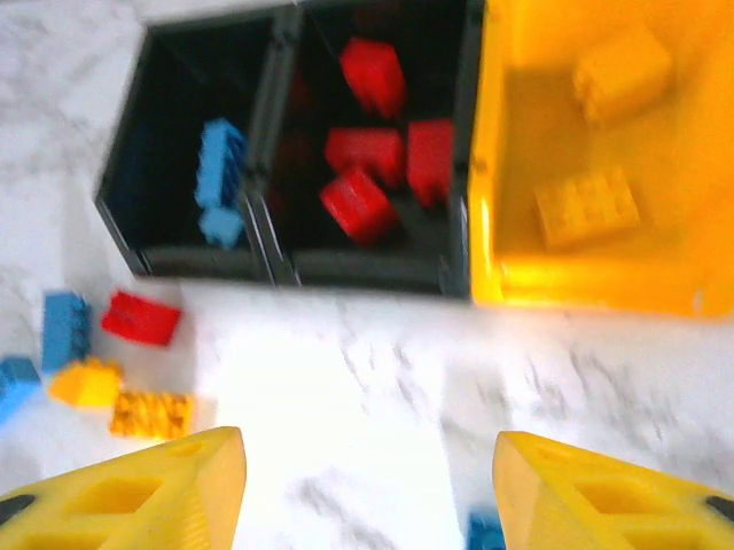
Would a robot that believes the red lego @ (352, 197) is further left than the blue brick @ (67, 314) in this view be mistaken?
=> yes
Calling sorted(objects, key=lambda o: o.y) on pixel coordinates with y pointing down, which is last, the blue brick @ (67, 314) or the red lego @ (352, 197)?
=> the blue brick
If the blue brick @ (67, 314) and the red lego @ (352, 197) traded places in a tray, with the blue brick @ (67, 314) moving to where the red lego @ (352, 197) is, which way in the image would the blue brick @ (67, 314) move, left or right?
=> right
